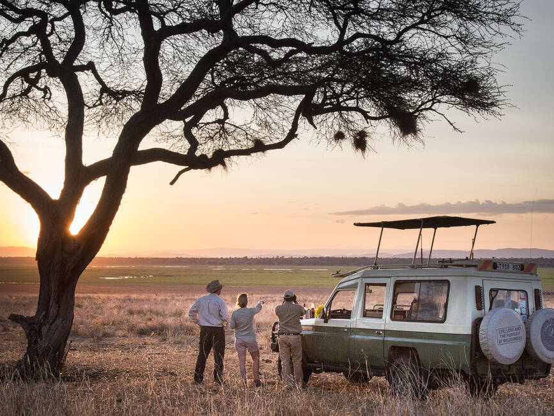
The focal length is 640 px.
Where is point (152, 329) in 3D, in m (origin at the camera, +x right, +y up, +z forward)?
(-4.92, -4.79, 25.15)

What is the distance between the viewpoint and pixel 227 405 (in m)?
10.1

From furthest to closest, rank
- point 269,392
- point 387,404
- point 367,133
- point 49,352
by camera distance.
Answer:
point 367,133
point 49,352
point 269,392
point 387,404

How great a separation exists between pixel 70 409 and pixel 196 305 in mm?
4142

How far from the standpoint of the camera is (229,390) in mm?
11385

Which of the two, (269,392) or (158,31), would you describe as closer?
(269,392)

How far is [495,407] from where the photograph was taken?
9.13 m

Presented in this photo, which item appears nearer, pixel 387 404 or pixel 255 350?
pixel 387 404

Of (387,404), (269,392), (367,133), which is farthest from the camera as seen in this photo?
(367,133)

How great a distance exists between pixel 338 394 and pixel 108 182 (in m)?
6.76

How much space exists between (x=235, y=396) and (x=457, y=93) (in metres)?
8.80

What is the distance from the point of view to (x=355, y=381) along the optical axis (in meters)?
12.7

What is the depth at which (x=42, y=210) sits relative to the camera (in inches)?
555

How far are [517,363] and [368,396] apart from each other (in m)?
2.59

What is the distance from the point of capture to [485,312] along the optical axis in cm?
1021

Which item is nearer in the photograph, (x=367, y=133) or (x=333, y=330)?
(x=333, y=330)

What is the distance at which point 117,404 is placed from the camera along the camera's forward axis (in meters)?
10.1

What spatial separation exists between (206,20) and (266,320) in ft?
53.1

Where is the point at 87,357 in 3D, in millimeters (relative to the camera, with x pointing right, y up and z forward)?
(-5089, -4013, 17005)

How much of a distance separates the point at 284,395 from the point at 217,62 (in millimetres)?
8374

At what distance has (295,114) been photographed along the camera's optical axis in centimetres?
1600

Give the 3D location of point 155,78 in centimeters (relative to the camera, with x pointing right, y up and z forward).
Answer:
(-277, 296, 1455)

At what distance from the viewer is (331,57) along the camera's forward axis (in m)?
15.5
